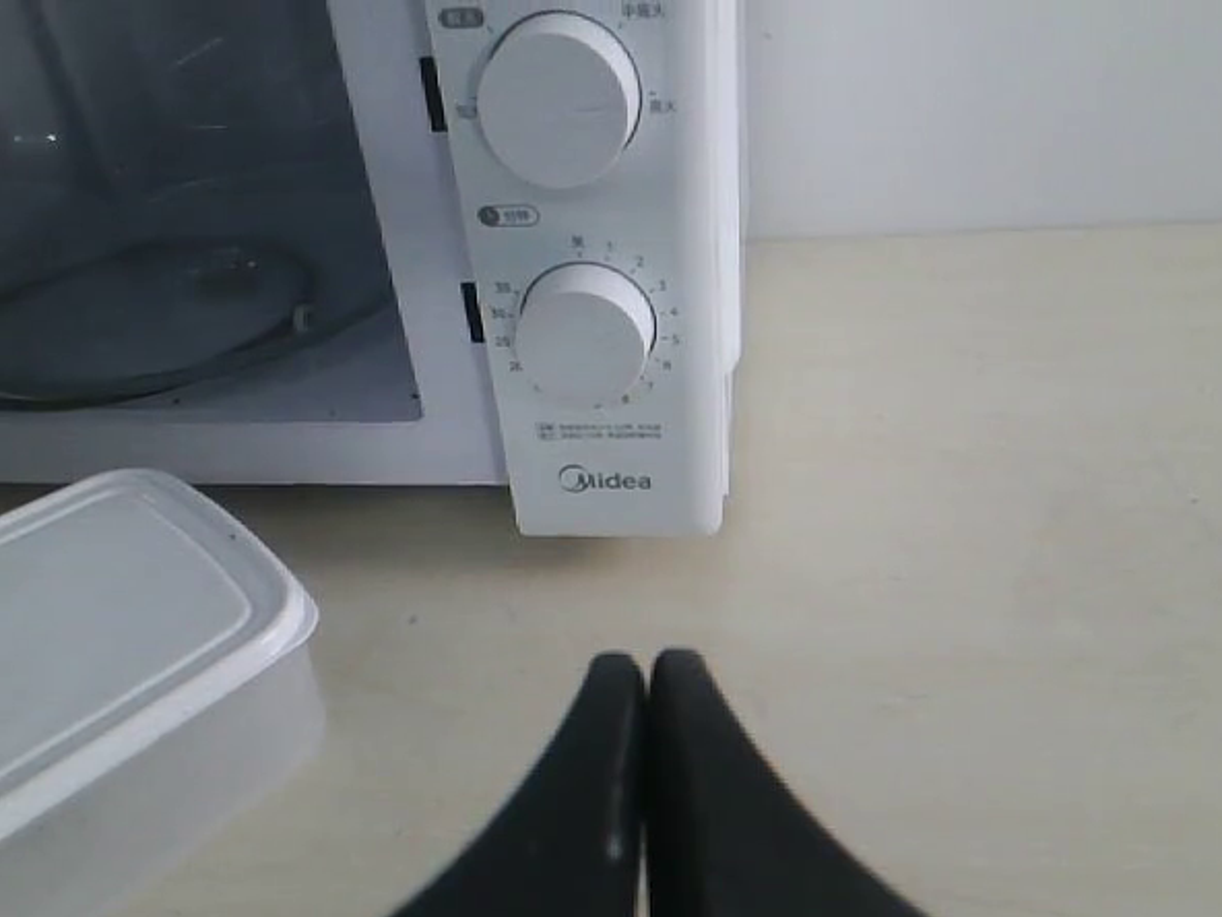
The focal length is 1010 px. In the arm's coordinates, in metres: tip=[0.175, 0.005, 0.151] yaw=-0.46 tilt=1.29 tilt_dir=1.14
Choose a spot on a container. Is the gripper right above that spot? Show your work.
Container: at (122, 661)
Where the gripper would land: below the picture
Error right in the picture ≈ -0.167 m
Error up in the picture ≈ 0.135 m
Picture right, in the arm's axes = (cos(yaw), sin(yaw)) = (cos(-0.46), sin(-0.46)) = (0.896, -0.444)
Picture up, in the arm's axes = (-sin(yaw), cos(yaw)) = (0.444, 0.896)
Move = error right · picture right + error up · picture up = -0.167 · (0.896, -0.444) + 0.135 · (0.444, 0.896) = (-0.090, 0.195) m
New position = tip + move = (0.175, 0.005) + (-0.090, 0.195) = (0.085, 0.200) m
Distance to move = √((-0.090)² + 0.195²) = 0.215 m
Lined up (within 0.02 m)? 0.215 ≥ 0.02, so no
